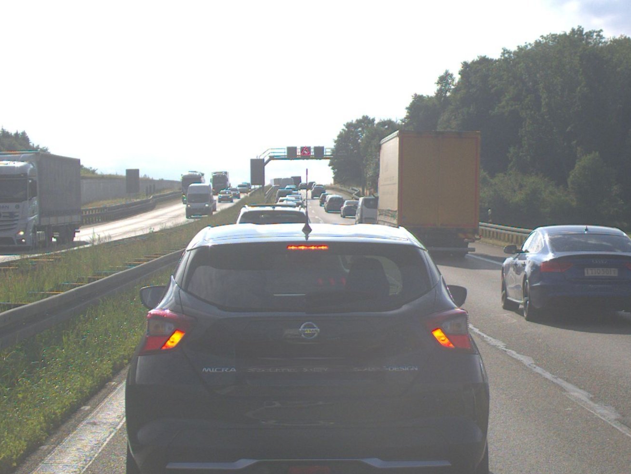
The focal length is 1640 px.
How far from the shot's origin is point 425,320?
7.48 m

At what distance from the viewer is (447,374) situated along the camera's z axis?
7588mm

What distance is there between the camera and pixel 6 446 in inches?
385

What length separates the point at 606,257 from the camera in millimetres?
22583

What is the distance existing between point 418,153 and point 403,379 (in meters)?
43.6

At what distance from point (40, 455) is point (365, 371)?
3.60m

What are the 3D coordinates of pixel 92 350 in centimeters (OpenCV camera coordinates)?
(-198, 100, 1463)

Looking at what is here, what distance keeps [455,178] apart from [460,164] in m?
0.48

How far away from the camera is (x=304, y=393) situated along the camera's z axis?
7336mm

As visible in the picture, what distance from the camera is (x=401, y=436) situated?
7.50 m

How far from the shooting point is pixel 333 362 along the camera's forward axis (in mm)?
7425

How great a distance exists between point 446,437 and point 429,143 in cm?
4369

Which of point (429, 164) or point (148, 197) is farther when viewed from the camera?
point (429, 164)

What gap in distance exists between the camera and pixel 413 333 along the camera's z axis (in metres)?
7.60

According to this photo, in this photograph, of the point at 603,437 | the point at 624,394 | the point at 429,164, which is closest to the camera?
the point at 603,437

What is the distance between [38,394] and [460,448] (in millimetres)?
5418

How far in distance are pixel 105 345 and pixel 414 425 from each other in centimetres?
808

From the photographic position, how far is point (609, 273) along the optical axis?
22.7 m

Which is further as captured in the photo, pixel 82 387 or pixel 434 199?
pixel 434 199

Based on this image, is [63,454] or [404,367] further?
[63,454]

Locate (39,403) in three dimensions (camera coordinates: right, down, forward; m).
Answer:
(-1.99, 1.19, 11.87)

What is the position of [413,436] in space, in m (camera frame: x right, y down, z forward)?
(0.44, 0.90, 7.48)

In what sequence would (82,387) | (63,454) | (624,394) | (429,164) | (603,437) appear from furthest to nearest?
(429,164), (624,394), (82,387), (603,437), (63,454)
